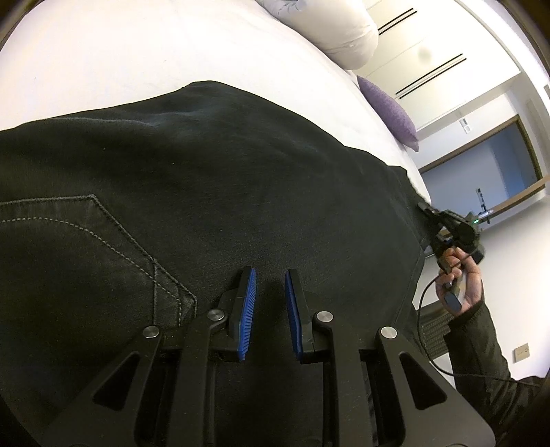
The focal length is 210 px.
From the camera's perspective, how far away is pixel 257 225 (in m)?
0.137

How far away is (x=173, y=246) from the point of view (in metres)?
0.101

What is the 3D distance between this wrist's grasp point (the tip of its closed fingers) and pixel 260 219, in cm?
3.8

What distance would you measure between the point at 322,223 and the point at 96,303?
0.169m

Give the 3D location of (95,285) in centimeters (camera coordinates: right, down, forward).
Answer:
(-8.0, 2.9, 7.1)

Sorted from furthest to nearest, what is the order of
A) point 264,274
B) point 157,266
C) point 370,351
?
1. point 264,274
2. point 157,266
3. point 370,351

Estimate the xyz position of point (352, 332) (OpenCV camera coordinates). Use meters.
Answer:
(0.031, 0.040, 0.066)

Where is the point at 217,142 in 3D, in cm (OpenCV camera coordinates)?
(-3.5, -5.4, 13.2)

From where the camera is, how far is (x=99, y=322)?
67 millimetres

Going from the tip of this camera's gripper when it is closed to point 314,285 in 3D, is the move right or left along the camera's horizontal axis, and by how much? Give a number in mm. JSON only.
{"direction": "right", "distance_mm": 32}

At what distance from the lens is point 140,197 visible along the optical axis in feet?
0.319

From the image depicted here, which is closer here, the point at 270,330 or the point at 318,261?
the point at 270,330

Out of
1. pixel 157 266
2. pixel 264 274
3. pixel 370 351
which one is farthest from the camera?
pixel 264 274

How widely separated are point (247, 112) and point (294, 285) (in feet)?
0.479

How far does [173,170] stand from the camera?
0.111 meters

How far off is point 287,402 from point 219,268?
0.096 m

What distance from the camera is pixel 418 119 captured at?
1642 millimetres

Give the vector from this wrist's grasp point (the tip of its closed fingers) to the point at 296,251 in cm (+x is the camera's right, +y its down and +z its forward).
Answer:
(2.0, -1.4, 1.8)

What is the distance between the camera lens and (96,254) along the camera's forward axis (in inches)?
2.93

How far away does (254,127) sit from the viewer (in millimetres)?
163

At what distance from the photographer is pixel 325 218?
0.179m

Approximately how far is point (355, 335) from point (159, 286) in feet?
0.293

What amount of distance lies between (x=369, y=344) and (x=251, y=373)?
0.072m

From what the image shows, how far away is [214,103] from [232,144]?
0.050 metres

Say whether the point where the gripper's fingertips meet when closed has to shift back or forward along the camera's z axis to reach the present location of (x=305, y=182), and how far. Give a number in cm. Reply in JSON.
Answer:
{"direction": "forward", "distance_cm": 4.7}

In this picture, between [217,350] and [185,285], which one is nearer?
[217,350]

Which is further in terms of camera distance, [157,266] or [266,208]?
[266,208]
